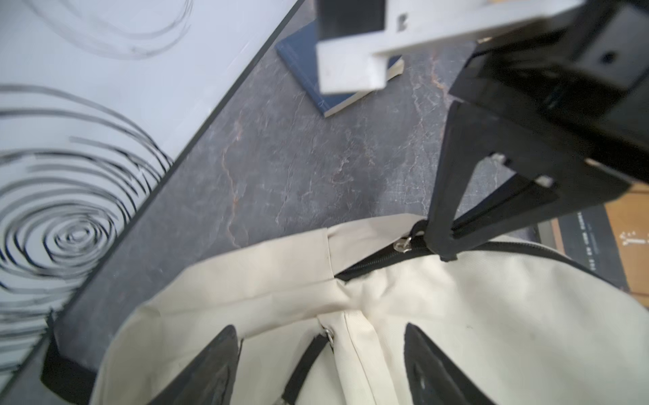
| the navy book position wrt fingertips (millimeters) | 43 to the left, 135 up and 381 forward |
